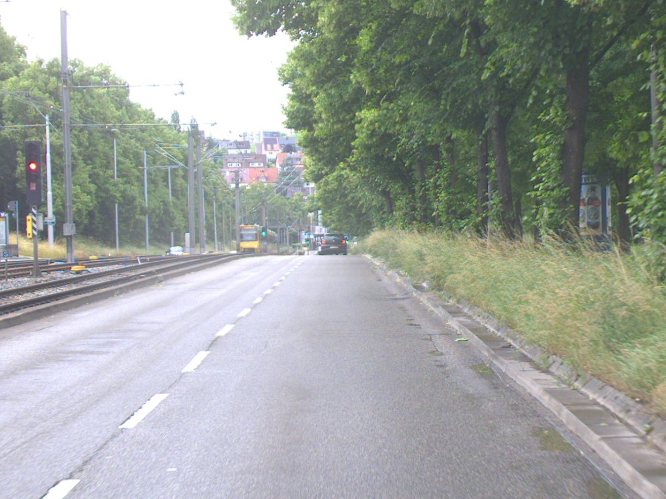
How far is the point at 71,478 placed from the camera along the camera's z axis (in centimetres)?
1169

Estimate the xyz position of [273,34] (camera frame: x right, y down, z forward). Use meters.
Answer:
(-1.15, -4.20, 39.25)

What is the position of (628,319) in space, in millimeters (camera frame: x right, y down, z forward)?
(2295, 545, 15519)

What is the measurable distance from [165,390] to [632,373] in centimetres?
526

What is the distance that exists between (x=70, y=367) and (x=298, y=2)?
18.6 metres

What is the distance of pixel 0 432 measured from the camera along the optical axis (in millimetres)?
14494

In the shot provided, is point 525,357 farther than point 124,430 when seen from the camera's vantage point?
Yes

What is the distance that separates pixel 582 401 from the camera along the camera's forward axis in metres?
15.3

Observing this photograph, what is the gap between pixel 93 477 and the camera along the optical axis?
11.8m

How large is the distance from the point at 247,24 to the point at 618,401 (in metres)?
25.6

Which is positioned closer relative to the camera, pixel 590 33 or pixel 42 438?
pixel 42 438

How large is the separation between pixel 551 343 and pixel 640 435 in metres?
7.33

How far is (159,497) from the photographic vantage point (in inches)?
426

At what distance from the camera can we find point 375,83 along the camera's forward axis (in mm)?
43175

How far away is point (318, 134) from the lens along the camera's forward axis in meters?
79.4

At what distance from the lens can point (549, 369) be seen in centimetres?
1915

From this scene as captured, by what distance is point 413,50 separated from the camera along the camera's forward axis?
42.7 metres

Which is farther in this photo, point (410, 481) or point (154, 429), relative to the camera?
point (154, 429)

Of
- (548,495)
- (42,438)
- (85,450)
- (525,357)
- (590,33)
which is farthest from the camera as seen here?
(590,33)

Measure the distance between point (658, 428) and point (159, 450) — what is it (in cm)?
323

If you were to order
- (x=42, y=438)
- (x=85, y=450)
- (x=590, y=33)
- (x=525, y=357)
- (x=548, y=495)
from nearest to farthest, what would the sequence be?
(x=548, y=495)
(x=85, y=450)
(x=42, y=438)
(x=525, y=357)
(x=590, y=33)

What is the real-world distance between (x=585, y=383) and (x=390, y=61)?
25.8 metres

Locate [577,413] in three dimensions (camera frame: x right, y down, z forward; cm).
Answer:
(177, 118, 1446)
